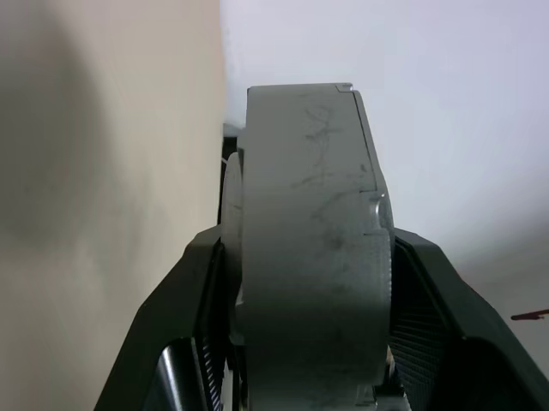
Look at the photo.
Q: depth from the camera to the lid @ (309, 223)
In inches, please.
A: 2.7 in
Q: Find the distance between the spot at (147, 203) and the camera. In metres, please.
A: 0.252 m
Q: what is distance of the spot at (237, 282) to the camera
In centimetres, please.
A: 7.6 cm
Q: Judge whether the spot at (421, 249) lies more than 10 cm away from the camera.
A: No
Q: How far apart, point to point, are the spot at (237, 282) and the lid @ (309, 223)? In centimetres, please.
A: 2.2 cm
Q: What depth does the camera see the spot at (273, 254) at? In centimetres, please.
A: 6.6 cm
